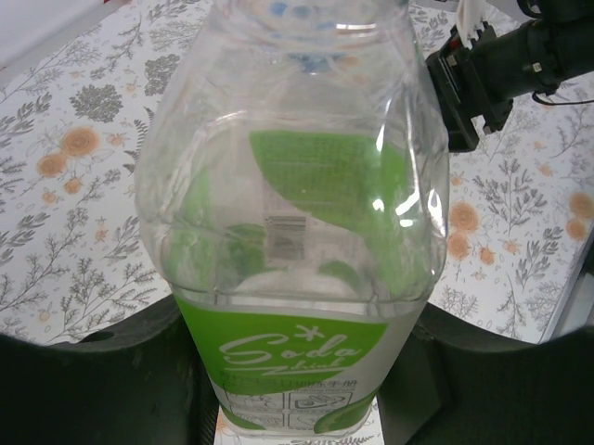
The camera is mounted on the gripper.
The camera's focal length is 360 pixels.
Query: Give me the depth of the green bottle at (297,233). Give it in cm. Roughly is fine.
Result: 6 centimetres
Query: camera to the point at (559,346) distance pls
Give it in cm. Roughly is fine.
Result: 4 centimetres
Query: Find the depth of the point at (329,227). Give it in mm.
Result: 60 millimetres
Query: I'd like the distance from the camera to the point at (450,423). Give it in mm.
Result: 63 millimetres
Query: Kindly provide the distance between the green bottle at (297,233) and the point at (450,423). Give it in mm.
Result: 43 millimetres
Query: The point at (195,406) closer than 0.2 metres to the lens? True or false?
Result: true
